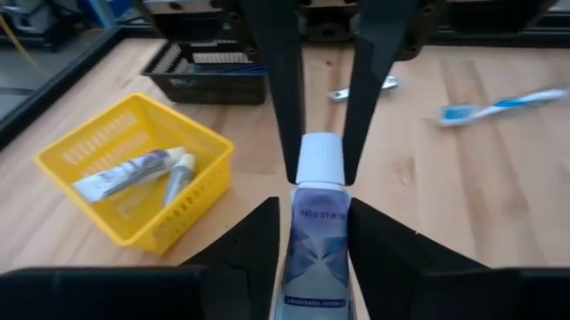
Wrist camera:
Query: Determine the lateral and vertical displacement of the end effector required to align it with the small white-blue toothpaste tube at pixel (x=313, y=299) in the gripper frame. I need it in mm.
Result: 2 left / 11 down
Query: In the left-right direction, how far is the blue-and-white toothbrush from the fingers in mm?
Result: 170 right
